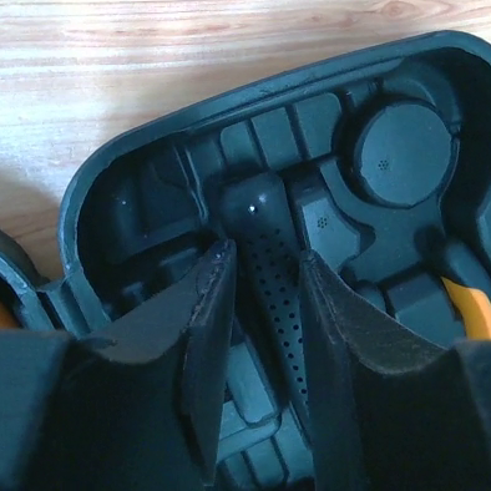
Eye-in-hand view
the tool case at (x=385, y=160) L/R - Right.
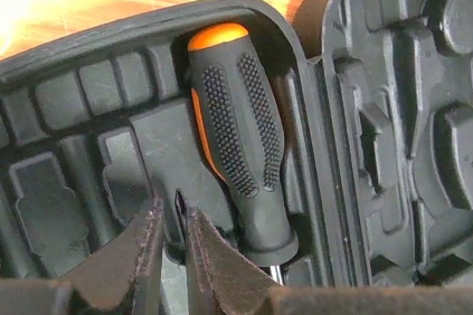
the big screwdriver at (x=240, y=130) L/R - Right.
